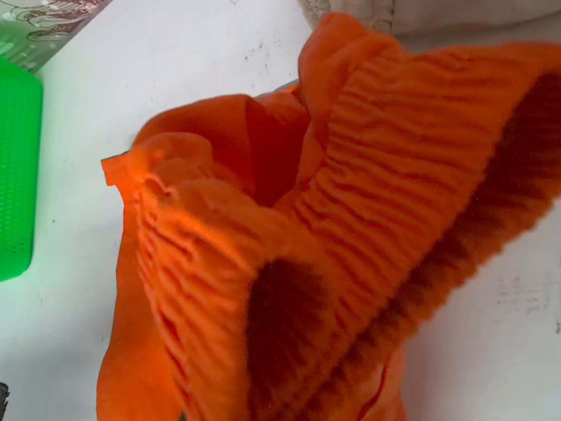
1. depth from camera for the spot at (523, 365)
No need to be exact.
246 mm
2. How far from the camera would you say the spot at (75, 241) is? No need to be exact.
500 mm
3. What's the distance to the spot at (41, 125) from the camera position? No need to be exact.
572 mm
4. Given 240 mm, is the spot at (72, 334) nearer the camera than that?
No
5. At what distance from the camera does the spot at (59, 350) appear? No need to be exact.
501 mm
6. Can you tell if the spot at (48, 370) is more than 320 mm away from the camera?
Yes
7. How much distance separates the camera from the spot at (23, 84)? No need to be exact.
541 mm
